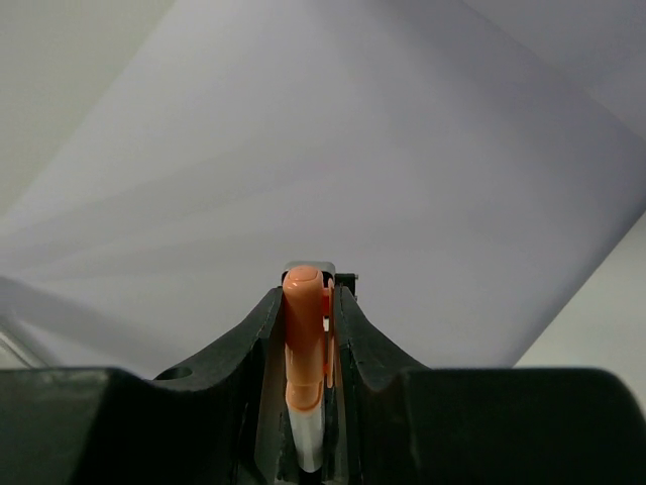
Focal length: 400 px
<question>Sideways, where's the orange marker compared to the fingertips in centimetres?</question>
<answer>Looks like 0.1 centimeters left.</answer>
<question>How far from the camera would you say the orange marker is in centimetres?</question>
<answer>Depth: 13.6 centimeters.</answer>
